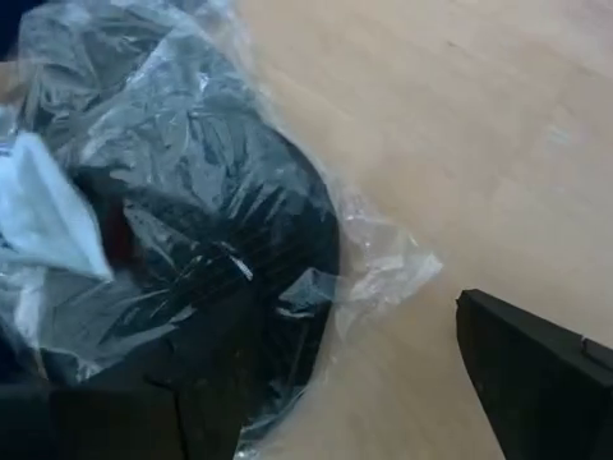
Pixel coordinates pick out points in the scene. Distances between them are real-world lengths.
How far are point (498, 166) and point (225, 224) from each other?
75mm

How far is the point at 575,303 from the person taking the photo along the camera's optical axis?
100 mm

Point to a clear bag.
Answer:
[206,257]

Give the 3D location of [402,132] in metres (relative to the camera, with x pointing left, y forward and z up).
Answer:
(-0.027, 0.116, 0.027)

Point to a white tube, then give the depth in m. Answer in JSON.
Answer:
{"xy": [1, 192], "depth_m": 0.114}

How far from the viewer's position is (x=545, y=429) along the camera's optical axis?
0.226ft

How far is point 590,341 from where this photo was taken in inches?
2.81

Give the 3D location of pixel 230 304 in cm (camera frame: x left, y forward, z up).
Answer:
(1.7, 9.2, -1.7)

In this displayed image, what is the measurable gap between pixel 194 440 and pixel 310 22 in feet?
0.38

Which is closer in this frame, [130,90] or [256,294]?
[256,294]

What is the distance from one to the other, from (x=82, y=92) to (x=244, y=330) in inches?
3.67

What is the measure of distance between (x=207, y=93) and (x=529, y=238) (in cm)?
9.8

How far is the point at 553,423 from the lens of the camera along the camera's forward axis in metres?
0.07

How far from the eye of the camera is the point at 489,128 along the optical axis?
0.364ft

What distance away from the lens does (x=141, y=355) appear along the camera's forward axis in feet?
0.22

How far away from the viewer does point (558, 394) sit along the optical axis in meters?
0.07

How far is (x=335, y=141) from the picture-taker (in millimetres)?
120
